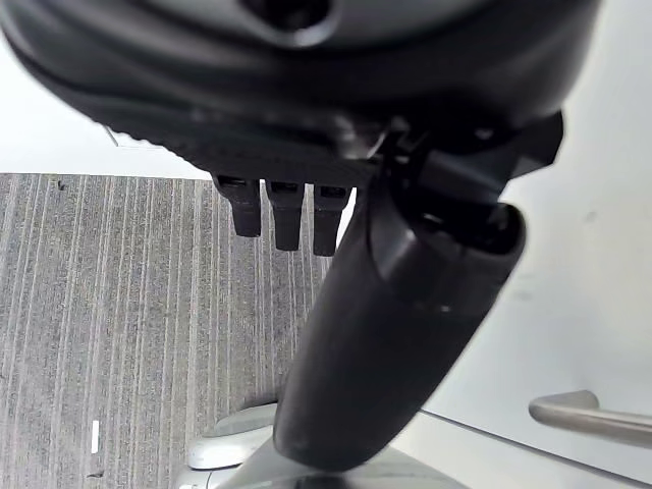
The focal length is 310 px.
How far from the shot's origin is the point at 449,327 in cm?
5.5

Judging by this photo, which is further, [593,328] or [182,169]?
[182,169]

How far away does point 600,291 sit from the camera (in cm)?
10.9

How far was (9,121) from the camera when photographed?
47.1cm

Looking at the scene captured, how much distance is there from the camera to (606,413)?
10.6 centimetres

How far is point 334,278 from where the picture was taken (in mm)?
64

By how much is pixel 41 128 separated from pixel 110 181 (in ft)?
0.391

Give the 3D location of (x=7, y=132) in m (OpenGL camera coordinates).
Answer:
(-0.543, 0.201, -0.494)

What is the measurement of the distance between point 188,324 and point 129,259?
0.156 meters

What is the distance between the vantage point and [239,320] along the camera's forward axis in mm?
551

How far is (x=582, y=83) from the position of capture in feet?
0.349

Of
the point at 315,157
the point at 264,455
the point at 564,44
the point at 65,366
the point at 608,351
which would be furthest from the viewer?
the point at 65,366

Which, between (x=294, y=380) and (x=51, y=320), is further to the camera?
(x=51, y=320)

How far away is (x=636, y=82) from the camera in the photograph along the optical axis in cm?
8.9

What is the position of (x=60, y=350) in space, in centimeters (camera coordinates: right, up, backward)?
(-44.3, -15.0, -48.8)

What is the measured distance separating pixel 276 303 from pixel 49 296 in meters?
0.365

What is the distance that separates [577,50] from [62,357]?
26.56 inches

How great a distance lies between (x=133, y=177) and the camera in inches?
22.91

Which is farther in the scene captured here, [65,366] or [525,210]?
[65,366]

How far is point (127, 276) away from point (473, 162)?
0.622 meters

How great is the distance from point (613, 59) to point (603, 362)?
0.335 ft

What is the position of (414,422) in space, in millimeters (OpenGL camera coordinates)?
(72, -161, -300)

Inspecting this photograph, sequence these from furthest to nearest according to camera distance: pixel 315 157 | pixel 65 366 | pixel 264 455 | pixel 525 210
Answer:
pixel 65 366, pixel 525 210, pixel 264 455, pixel 315 157
